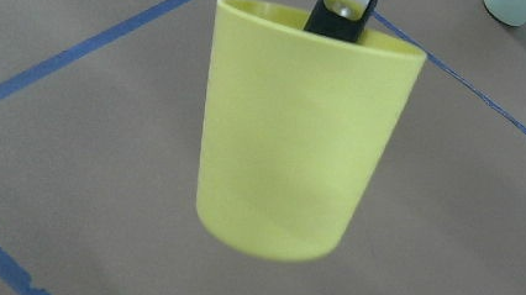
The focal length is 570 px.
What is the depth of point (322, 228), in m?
0.225
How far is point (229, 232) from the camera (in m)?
0.226
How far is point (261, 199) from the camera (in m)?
0.215
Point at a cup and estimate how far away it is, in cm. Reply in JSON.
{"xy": [304, 105], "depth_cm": 19.8}
